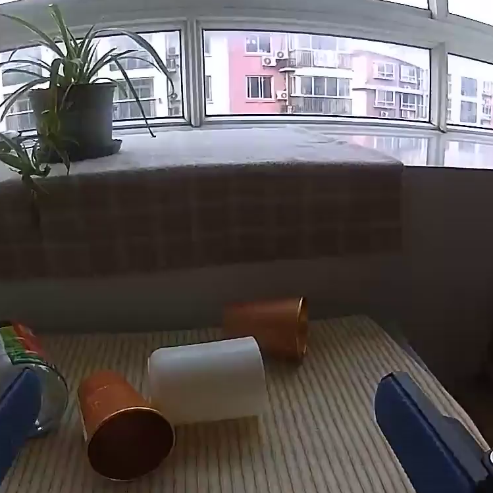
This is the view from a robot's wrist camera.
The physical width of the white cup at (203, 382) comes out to 68mm.
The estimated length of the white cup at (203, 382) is 97mm.
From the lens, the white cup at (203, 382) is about 322mm away.
